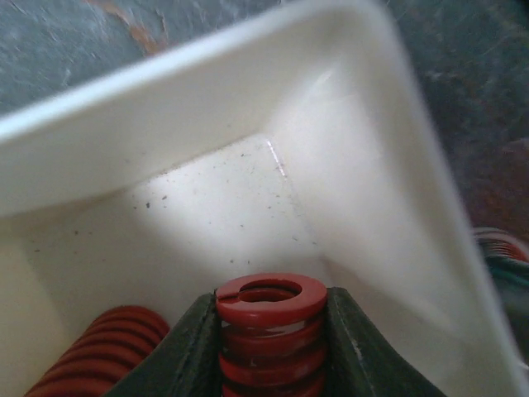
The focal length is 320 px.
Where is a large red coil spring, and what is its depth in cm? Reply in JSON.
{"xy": [273, 355], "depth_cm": 7.3}
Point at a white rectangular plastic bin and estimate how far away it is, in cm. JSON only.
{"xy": [127, 208], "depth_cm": 11.0}
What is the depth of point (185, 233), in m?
0.11
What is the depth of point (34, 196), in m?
0.10
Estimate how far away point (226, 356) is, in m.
0.08
